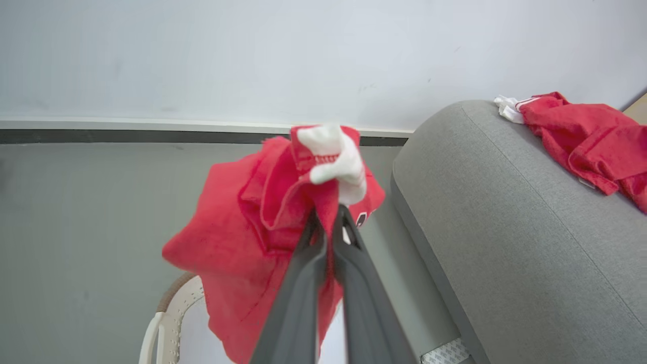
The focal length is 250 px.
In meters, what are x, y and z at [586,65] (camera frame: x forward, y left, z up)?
(0.840, -0.956, 0.463)

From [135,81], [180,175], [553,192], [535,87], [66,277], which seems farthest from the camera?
[535,87]

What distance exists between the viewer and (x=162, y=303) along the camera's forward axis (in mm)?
298

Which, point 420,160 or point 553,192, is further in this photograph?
point 420,160

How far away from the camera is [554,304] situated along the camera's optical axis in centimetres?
33.4

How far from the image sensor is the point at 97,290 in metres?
0.411

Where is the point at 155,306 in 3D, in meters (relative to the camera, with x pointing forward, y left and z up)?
(0.421, 0.297, -0.202)

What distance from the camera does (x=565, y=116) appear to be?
1.280 feet

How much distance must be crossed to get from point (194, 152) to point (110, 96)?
0.681 feet

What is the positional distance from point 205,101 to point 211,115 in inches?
1.57

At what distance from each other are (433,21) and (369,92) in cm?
22.1

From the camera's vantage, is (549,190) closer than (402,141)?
Yes

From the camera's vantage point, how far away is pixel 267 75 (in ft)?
1.916

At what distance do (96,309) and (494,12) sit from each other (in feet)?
3.494

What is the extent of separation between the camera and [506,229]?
1.284 ft

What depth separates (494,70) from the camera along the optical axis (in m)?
0.755

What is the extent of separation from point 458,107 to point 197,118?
61.2cm

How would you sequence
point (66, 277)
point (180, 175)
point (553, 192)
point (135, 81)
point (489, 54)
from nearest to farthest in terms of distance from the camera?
point (553, 192) < point (66, 277) < point (135, 81) < point (180, 175) < point (489, 54)

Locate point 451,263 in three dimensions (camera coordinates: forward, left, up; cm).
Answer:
(48.7, -25.4, -14.3)

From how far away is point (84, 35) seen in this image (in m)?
0.422

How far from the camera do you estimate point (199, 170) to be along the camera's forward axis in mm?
623

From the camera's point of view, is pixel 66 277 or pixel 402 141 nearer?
pixel 66 277

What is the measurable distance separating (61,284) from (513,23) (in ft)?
3.839
